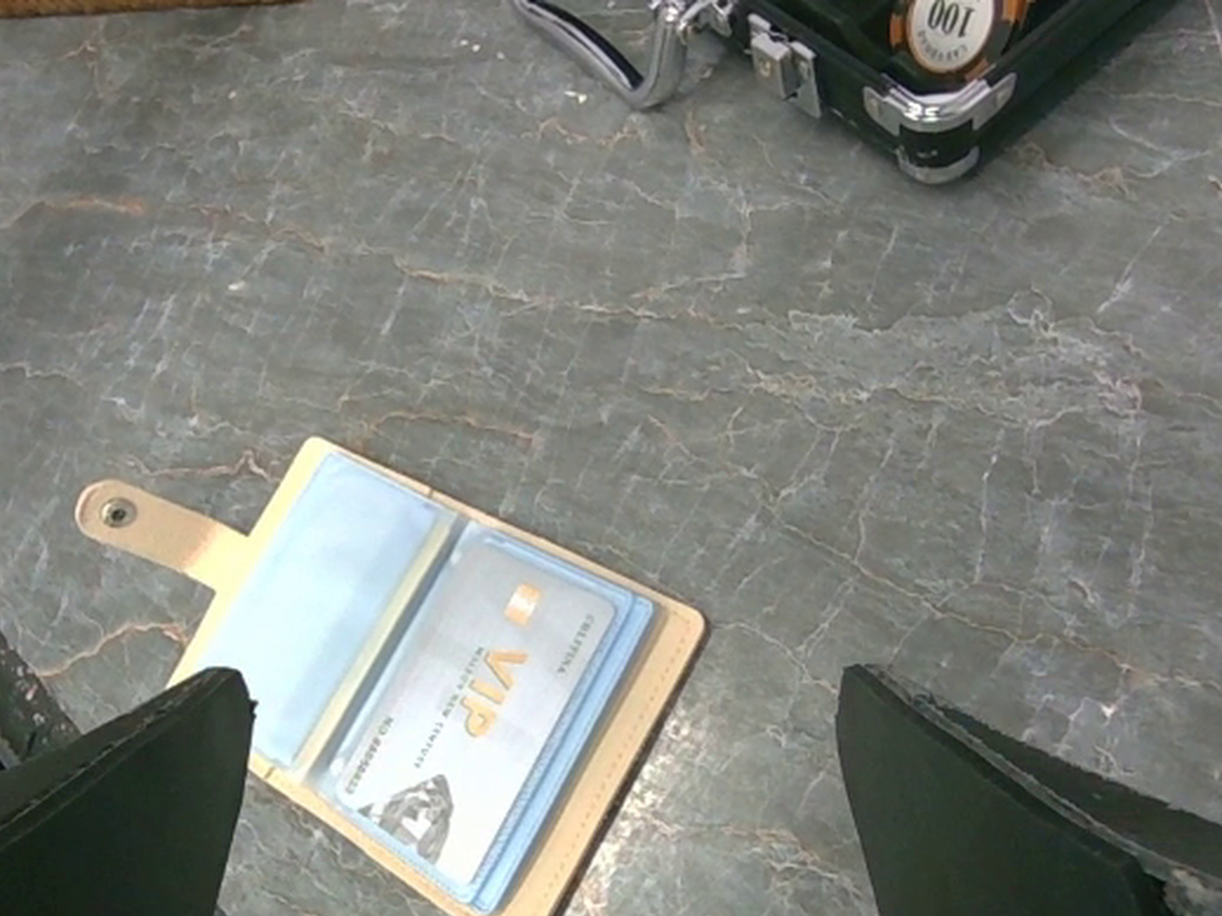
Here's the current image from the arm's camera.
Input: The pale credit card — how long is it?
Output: 3.4 in
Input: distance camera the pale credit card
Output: 11.3 in
